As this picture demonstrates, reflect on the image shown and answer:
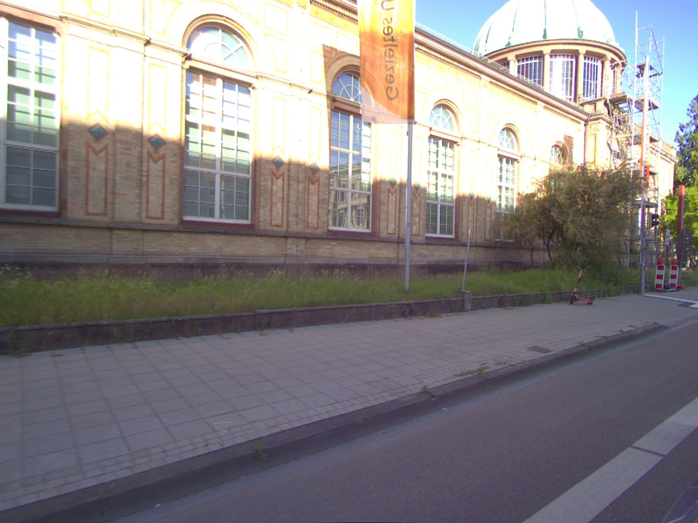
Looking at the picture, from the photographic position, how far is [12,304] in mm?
5708

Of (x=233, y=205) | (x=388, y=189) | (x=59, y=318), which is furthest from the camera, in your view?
(x=388, y=189)

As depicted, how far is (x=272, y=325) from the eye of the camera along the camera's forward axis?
7328mm

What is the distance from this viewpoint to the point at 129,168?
444 inches

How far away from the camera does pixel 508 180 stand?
22.0 meters

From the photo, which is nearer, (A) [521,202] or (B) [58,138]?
(B) [58,138]

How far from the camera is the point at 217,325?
22.5ft

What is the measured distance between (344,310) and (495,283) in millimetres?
5112

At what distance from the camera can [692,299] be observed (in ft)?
50.2

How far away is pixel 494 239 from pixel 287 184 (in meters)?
11.3

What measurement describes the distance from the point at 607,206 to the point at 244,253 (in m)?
14.2

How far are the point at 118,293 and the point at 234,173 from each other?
7.57 m

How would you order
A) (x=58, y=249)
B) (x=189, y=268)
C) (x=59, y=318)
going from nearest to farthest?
(x=59, y=318) → (x=58, y=249) → (x=189, y=268)

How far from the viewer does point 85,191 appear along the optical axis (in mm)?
10827

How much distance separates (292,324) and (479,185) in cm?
1473

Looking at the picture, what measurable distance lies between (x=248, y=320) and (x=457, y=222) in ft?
46.5

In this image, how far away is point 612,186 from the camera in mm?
17557

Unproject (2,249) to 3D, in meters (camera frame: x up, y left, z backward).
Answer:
(0.25, 7.64, -9.91)

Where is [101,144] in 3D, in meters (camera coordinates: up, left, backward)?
(2.80, 6.12, -10.98)

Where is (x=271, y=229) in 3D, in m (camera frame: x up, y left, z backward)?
(0.96, 2.42, -13.73)

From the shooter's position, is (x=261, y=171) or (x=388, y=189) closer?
(x=261, y=171)

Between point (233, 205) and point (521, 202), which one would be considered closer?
point (233, 205)

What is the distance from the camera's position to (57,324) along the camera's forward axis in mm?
5643
